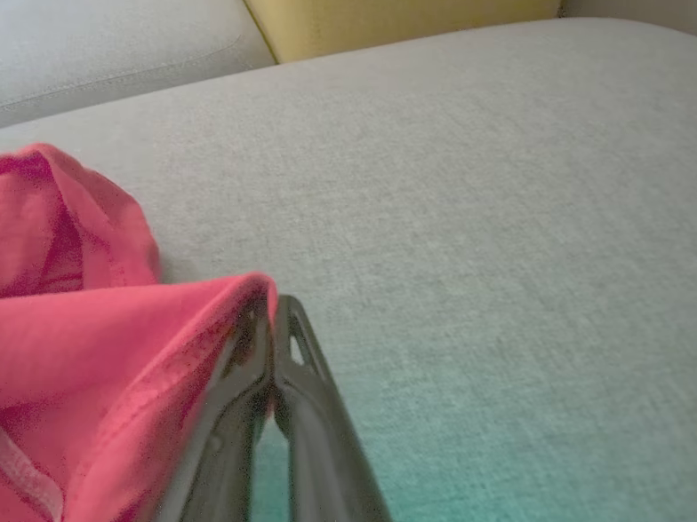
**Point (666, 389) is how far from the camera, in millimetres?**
142 millimetres

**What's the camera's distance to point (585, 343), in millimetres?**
151 millimetres

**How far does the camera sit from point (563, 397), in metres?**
0.139 metres

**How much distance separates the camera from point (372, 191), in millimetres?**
203 millimetres

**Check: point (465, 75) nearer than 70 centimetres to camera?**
yep

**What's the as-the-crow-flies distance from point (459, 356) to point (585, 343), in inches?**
1.6 inches

